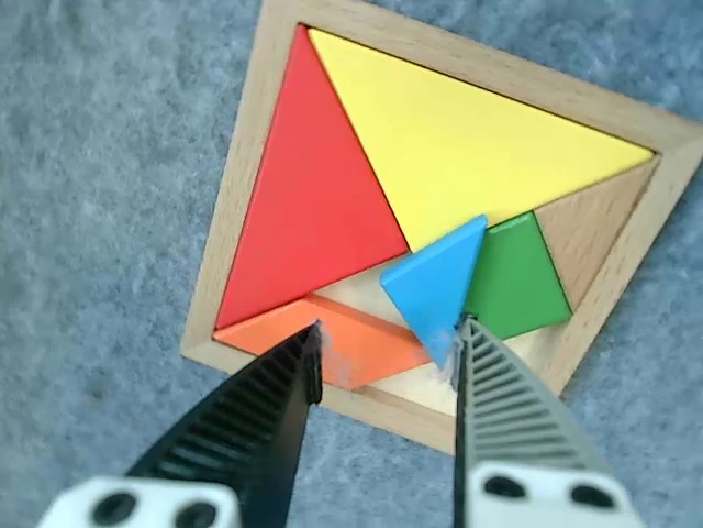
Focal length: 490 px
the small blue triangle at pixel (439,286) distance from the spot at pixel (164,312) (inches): 3.7
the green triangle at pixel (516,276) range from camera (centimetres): 14.0
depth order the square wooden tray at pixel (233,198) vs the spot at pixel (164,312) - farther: spot at pixel (164,312)
